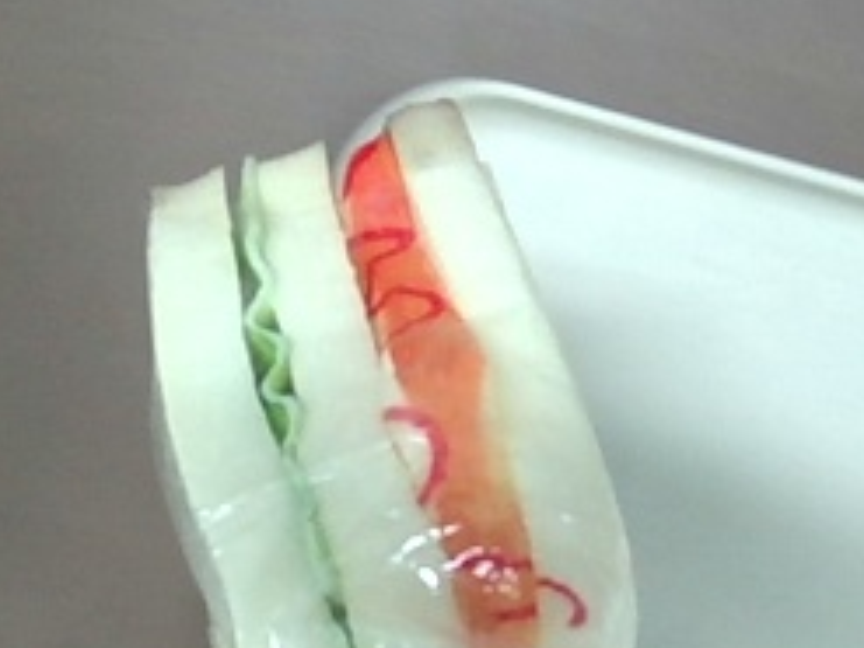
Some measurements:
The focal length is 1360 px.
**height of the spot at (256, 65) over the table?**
Approx. 0.0 centimetres.

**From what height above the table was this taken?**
Approx. 32.5 centimetres.

